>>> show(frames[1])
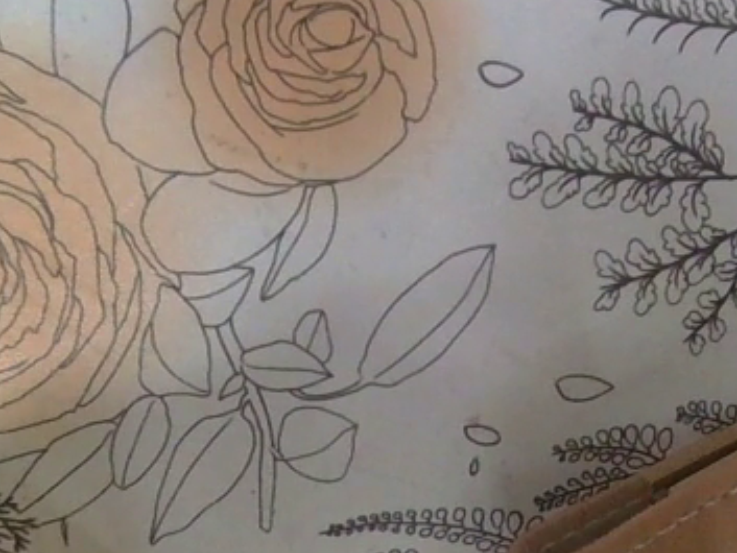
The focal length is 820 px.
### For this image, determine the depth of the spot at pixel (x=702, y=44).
About 0.090 m from the camera.

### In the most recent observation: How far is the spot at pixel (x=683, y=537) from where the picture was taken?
0.087 m from the camera.

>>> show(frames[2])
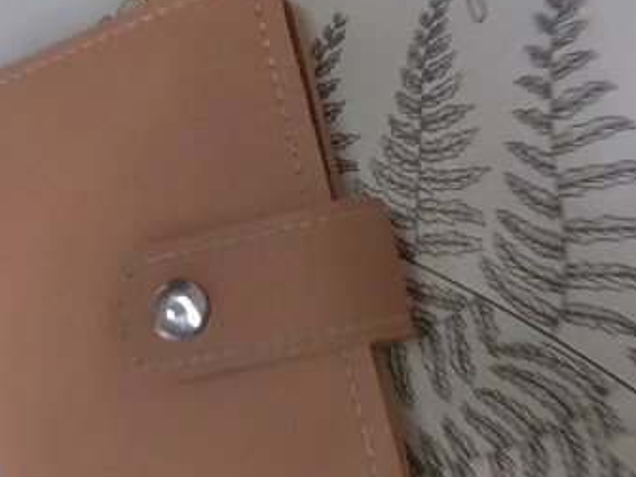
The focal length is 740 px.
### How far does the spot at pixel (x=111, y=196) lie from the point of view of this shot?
Its depth is about 0.123 m.

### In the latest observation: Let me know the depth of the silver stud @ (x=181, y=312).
Close to 0.115 m.

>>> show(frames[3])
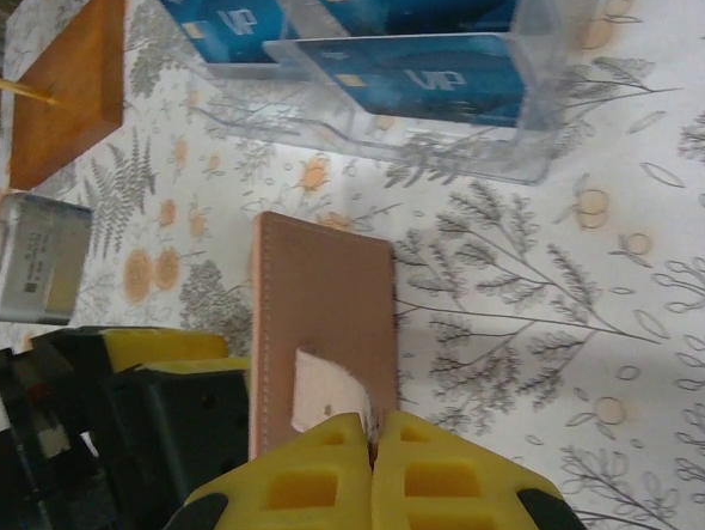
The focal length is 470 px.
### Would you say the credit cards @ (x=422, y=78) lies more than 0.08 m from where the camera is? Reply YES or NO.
YES

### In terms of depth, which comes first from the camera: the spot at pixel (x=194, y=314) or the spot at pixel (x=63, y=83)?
The spot at pixel (x=194, y=314) is in front.

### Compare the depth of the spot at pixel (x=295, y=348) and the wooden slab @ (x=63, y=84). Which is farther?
The wooden slab @ (x=63, y=84) is the farther one.

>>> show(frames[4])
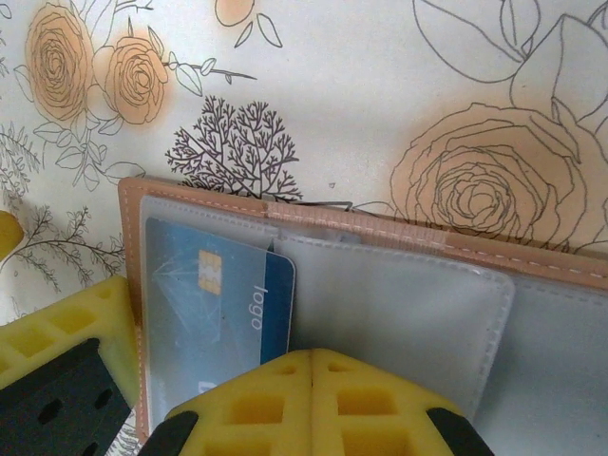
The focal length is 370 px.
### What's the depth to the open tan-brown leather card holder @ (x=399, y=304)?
It's roughly 0.086 m from the lens.

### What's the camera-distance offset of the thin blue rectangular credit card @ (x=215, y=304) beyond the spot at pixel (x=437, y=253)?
The thin blue rectangular credit card @ (x=215, y=304) is farther by 0.027 m.

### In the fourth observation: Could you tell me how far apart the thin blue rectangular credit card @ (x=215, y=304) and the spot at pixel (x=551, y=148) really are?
It comes to 0.090 m.

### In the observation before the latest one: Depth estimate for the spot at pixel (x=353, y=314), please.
Its depth is about 0.173 m.

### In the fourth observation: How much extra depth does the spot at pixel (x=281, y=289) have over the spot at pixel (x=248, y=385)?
By about 0.024 m.

